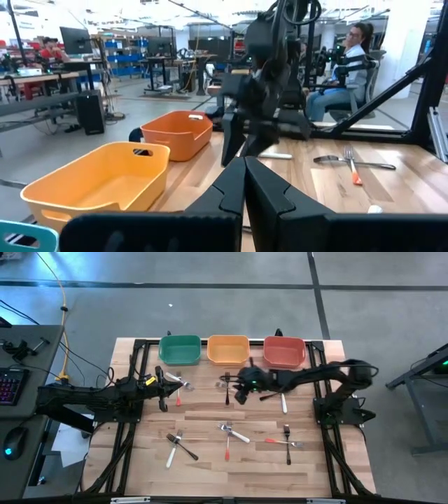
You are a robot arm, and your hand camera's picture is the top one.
How far away is the yellow bin at column 99, row 183 from the hand's fingertips? Give it in mm.
=> 414 millimetres.
